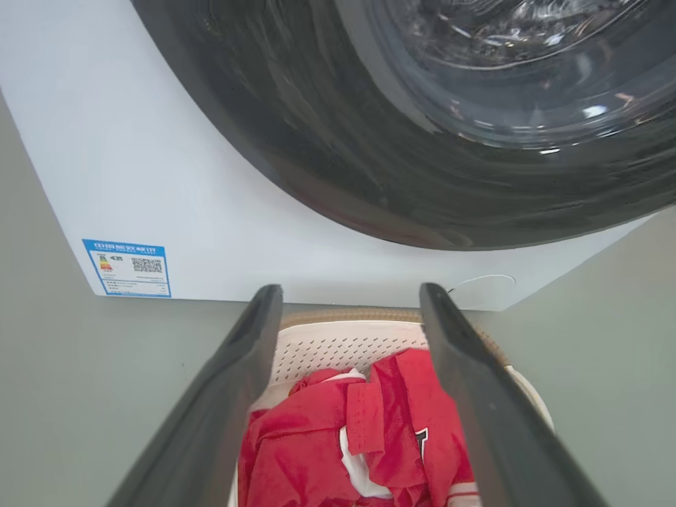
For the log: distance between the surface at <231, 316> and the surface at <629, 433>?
approximately 26.1 inches
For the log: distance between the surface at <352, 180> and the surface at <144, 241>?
approximately 7.9 inches
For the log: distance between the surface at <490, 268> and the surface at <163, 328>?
approximately 16.6 inches
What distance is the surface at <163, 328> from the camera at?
approximately 16.4 inches
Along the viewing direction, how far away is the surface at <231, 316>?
approximately 17.6 inches
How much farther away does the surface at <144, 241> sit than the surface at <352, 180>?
approximately 2.5 inches
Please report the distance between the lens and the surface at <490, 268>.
approximately 17.7 inches
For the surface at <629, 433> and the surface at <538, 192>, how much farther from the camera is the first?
approximately 9.8 inches
